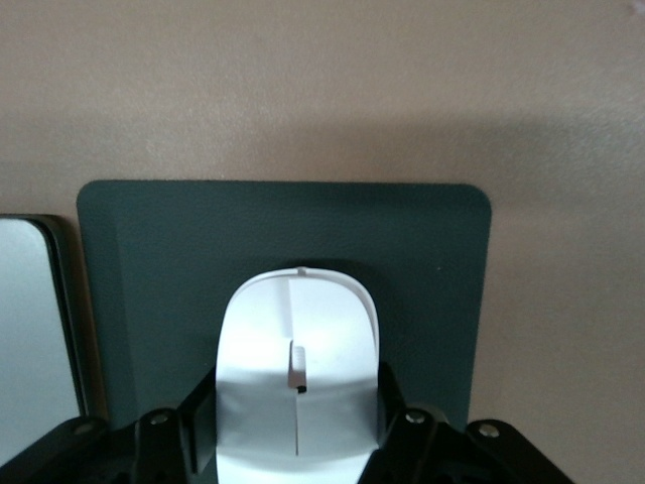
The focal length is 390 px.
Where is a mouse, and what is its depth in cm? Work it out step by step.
Pixel: (296, 372)
Opposite edges: (216, 375), (377, 375)
Size in pixels = 377 - 216 = 161 px
Physical size ~ 5.7 cm
Distance = focal length * physical size / size in pixels = 390 * 5.7 / 161 = 13.8 cm
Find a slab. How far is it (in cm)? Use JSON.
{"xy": [29, 323], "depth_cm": 15.4}
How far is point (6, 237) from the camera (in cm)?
14.6
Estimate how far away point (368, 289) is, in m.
0.15
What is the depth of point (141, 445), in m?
0.10
